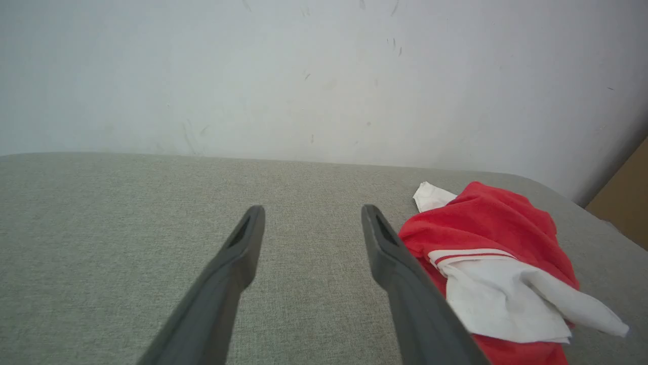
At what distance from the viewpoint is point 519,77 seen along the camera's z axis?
1.905 ft

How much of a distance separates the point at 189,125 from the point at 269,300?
17.15 inches

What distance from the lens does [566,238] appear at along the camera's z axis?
36.0cm

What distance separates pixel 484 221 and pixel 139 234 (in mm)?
331

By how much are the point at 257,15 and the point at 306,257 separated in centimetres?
41.3

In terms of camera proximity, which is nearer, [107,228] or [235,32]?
[107,228]

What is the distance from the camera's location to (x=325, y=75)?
0.503 m

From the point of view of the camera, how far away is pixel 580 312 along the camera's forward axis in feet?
0.554

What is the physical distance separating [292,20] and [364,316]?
0.466 meters

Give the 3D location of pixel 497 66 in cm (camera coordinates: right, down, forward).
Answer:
(39.9, -25.1, 55.6)

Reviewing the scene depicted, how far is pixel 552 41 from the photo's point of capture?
54.4 cm

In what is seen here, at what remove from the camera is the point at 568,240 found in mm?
353

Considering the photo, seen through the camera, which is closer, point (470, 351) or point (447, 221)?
point (470, 351)

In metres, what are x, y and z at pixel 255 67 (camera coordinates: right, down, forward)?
(-0.126, -0.205, 0.472)

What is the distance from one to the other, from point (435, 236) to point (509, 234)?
73mm

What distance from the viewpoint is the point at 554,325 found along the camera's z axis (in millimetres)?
170

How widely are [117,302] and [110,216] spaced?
4.33 inches

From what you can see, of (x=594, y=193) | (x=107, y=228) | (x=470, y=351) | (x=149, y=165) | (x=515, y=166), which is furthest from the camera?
(x=594, y=193)

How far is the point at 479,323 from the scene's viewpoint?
0.165 meters

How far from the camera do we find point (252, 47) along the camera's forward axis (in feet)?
1.487

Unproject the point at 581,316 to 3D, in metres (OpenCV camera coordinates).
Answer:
(0.187, 0.101, 0.169)

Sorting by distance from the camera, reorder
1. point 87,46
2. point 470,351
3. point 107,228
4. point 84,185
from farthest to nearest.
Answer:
point 87,46 → point 84,185 → point 107,228 → point 470,351

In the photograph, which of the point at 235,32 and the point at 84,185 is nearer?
the point at 84,185
